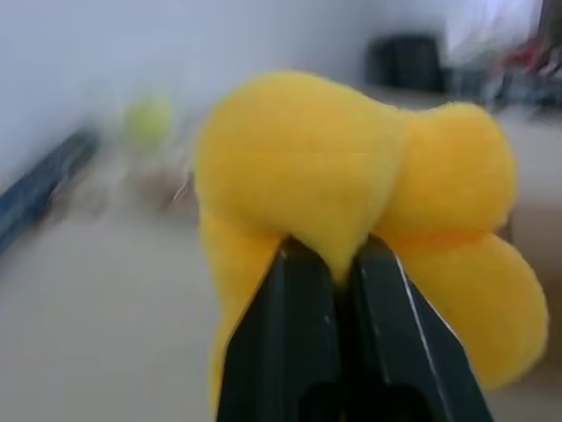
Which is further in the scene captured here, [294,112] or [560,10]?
[560,10]

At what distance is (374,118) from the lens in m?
0.093

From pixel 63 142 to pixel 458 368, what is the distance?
62.1 centimetres

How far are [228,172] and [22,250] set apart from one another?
40.8cm

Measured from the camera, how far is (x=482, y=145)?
10.6 cm

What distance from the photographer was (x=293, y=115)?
89 millimetres

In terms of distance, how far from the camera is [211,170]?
95 mm

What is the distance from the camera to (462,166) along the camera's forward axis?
10.2cm

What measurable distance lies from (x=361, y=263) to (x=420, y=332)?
0.015m

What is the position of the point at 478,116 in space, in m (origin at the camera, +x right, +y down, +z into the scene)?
(0.047, -0.023, 0.112)

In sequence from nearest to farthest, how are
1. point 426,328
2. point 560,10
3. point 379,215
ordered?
point 426,328, point 379,215, point 560,10

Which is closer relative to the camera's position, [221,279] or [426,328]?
[426,328]

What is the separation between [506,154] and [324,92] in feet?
0.160

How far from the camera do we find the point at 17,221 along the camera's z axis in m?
0.456

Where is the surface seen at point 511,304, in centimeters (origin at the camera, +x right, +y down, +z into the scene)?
(5.2, 2.1, 10.5)

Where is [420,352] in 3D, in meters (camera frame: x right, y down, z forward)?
(0.019, 0.019, 0.063)

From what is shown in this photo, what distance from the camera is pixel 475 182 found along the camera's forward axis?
0.102 meters

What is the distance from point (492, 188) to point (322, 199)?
0.045 metres

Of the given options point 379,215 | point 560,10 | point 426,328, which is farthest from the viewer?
point 560,10

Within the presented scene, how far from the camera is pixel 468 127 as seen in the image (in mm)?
108

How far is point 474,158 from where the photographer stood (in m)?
0.103

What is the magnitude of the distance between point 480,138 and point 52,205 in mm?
473
